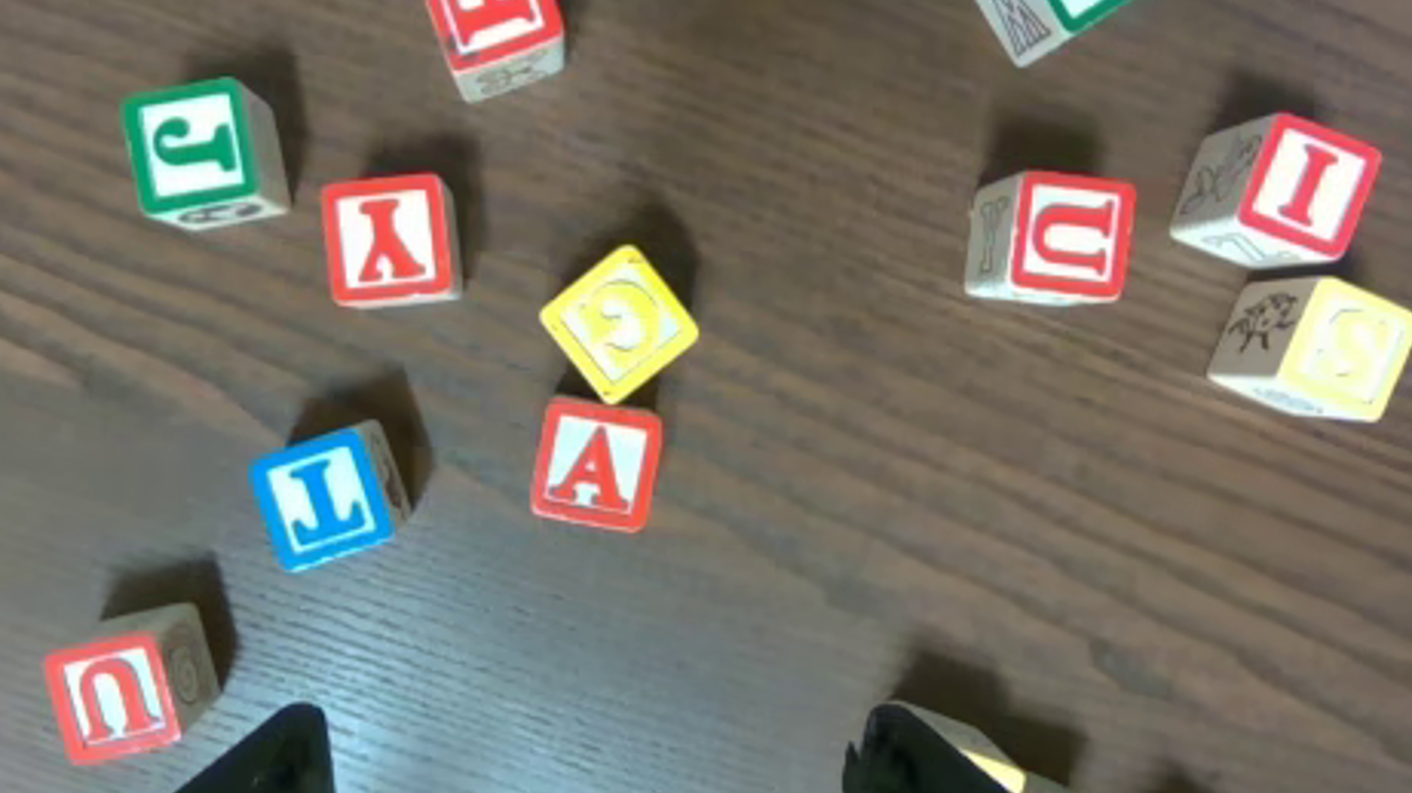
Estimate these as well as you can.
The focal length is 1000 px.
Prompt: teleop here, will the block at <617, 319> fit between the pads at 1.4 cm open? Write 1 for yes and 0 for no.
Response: 0

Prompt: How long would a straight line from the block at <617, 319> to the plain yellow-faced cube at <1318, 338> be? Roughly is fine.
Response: The estimated distance from the plain yellow-faced cube at <1318, 338> to the block at <617, 319> is 18 cm.

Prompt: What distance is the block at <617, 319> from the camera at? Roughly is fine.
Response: From the viewpoint of this photo, the block at <617, 319> is 25 cm away.

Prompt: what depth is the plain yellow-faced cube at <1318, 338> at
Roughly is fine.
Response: The estimated depth of the plain yellow-faced cube at <1318, 338> from the camera is 25 cm.

